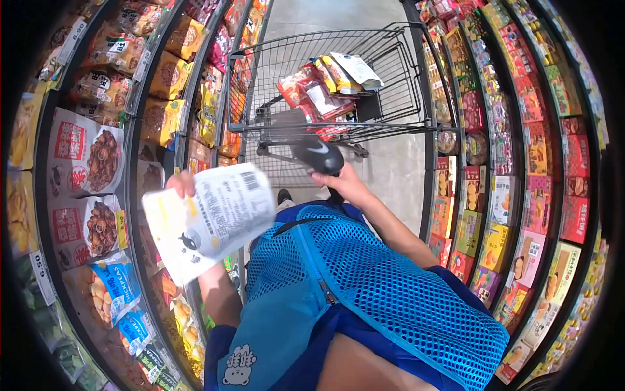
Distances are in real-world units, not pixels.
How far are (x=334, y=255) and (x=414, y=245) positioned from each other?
207 millimetres

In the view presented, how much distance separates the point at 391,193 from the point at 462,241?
0.67m

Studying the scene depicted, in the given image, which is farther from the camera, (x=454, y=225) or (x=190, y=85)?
(x=454, y=225)

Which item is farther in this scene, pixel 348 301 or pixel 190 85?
pixel 190 85

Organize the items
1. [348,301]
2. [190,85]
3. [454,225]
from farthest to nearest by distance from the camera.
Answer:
[454,225] → [190,85] → [348,301]

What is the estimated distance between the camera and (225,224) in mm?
323

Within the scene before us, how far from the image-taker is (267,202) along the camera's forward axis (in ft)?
1.27

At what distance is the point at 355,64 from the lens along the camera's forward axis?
0.69 m

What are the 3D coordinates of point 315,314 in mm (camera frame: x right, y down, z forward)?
(6, 131, 184)

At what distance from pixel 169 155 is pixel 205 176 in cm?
38.6

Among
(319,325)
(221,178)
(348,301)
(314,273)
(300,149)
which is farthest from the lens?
(300,149)

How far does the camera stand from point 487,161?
0.81 meters

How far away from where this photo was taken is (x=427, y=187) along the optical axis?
1398mm

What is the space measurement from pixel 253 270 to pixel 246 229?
84mm

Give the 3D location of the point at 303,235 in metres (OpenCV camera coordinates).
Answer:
(-0.010, 0.068, 0.306)

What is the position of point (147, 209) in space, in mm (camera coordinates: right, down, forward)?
(-267, 28, 246)

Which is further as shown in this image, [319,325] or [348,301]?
[348,301]

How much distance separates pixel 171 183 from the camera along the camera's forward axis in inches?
11.11

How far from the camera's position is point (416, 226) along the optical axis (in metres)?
1.34

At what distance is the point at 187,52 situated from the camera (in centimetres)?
48.9

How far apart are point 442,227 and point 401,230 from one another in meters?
1.15

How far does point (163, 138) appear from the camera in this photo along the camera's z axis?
509 mm

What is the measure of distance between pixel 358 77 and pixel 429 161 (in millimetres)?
1051
